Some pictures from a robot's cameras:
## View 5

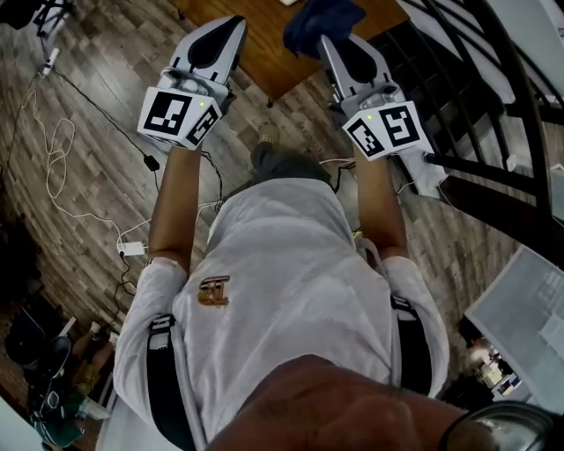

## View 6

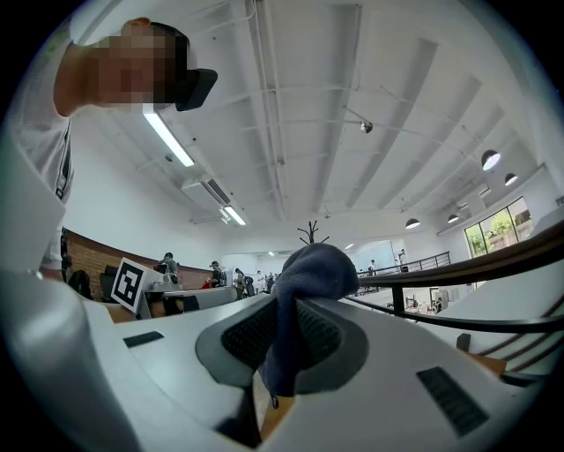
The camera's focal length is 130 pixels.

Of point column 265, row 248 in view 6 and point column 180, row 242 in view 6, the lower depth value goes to point column 180, row 242 in view 6.
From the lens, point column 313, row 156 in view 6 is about 11 feet away.
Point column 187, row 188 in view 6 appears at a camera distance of 9 feet.
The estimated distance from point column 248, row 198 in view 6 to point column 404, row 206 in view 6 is 22 feet.
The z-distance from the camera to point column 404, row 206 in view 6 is 15 feet.
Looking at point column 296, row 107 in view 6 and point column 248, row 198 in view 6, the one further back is point column 248, row 198 in view 6.
